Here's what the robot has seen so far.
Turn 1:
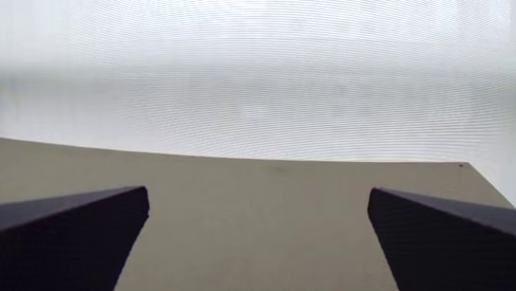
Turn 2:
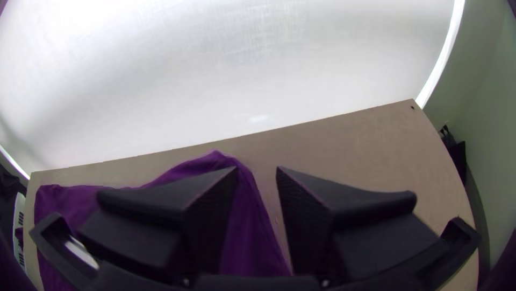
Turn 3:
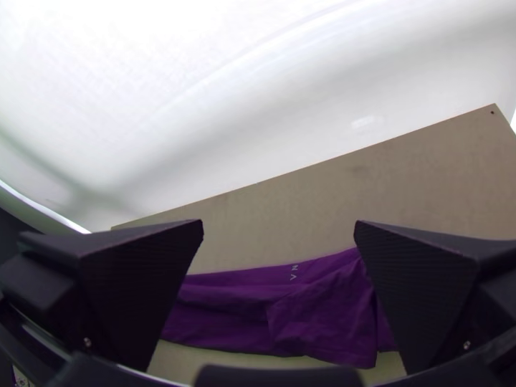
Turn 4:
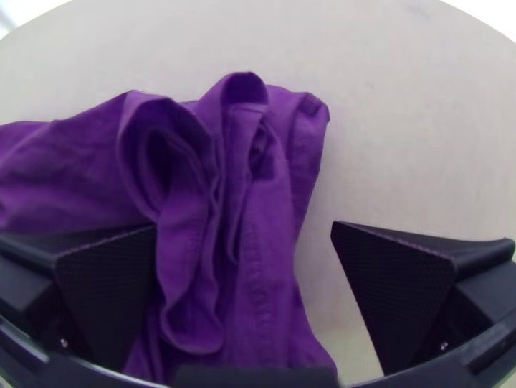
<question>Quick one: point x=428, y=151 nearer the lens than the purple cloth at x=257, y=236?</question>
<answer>Nope</answer>
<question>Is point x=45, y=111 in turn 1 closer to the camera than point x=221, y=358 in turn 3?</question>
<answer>Nope</answer>
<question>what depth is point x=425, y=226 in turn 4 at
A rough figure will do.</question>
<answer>14 cm</answer>
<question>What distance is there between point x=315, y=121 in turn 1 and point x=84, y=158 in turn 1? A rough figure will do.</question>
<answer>41 cm</answer>
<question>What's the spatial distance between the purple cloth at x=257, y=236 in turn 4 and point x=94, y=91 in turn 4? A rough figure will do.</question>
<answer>18 cm</answer>
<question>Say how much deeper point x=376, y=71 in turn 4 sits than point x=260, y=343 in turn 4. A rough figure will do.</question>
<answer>8 cm</answer>
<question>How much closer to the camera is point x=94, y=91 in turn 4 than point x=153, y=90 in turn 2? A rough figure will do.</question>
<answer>10 cm</answer>
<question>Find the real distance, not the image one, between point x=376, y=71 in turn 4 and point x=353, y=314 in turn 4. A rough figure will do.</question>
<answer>17 cm</answer>
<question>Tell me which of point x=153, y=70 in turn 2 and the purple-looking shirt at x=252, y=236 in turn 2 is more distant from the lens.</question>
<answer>Point x=153, y=70 in turn 2</answer>
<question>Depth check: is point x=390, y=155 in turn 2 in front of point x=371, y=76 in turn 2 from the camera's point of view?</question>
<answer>Yep</answer>
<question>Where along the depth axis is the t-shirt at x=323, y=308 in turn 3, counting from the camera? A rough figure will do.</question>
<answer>30 cm</answer>
